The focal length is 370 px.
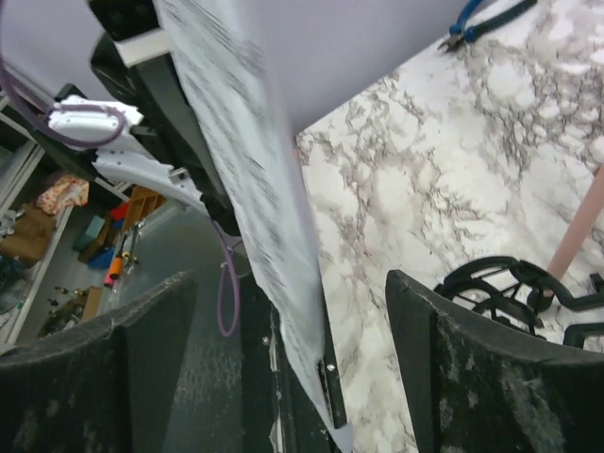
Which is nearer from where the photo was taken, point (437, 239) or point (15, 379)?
point (15, 379)

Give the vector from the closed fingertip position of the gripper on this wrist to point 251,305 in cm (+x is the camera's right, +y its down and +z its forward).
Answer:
(-7.9, 10.2, 44.1)

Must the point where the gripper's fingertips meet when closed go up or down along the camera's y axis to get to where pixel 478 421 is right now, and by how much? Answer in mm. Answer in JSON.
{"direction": "down", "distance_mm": 18}

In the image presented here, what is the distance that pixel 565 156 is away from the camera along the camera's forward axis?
1.374 ft

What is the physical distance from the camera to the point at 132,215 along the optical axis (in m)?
2.281

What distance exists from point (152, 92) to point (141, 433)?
22.8 centimetres

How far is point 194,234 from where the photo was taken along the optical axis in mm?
814

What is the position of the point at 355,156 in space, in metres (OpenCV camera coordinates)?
(0.087, -0.126, 0.638)

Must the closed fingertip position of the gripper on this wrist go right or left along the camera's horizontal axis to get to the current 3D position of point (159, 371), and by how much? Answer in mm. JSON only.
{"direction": "left", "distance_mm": 38}

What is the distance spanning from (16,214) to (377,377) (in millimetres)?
2315

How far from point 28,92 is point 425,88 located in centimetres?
70.2

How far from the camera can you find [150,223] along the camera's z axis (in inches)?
38.75

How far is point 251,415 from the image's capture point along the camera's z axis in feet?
1.571

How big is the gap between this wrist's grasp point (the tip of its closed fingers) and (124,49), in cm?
21.5

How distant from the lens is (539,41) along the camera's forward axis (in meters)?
0.530

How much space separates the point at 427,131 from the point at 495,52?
0.167m

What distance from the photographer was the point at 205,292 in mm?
680

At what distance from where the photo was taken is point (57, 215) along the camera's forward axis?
2.300 m

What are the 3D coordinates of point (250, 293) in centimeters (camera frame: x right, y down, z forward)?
(-8.9, 10.4, 60.6)

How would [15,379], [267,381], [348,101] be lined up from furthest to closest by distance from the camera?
[348,101], [267,381], [15,379]

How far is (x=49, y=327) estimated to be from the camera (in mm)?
2164

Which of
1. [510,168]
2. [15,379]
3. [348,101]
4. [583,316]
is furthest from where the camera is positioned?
[348,101]

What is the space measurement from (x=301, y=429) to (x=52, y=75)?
0.738 m

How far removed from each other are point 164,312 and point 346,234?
0.452 meters

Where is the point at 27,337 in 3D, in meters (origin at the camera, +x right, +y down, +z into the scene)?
(-1.539, 0.601, 2.028)

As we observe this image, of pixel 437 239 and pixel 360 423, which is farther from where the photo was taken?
pixel 437 239

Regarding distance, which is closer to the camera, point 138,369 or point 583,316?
point 138,369
